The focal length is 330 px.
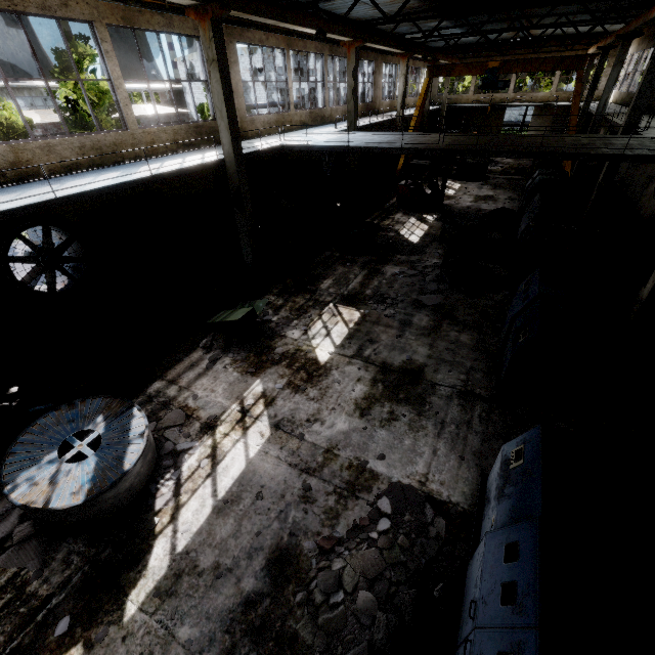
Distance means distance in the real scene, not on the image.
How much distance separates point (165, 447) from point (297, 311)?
5499 mm

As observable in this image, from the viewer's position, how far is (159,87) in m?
68.2

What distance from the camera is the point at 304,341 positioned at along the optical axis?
30.8 ft

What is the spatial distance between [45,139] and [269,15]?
799 centimetres

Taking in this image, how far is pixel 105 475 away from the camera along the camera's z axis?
525 centimetres

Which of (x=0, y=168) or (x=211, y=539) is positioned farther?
(x=0, y=168)

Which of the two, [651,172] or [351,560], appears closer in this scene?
[351,560]

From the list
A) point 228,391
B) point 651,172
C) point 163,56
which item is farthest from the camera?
point 651,172

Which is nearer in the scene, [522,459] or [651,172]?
[522,459]

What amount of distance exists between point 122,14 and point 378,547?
15113 millimetres

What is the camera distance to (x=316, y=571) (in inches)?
189

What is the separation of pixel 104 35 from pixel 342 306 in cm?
1051

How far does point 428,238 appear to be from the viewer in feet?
50.7

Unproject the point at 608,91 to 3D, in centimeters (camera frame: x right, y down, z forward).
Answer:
(1638, -1375, 1909)

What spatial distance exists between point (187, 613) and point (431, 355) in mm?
7051

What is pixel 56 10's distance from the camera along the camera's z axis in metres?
8.45

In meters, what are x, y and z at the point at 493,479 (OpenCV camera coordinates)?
(2.67, 2.44, 5.27)

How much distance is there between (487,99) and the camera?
37438mm

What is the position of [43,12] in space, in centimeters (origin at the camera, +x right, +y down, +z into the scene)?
(-715, -793, 825)

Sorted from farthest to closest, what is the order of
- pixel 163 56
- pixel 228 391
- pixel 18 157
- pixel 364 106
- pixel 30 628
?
pixel 364 106 > pixel 163 56 > pixel 18 157 > pixel 228 391 > pixel 30 628

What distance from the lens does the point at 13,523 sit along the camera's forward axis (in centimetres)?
553

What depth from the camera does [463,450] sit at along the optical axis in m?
6.40

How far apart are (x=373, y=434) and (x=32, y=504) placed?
5.66m
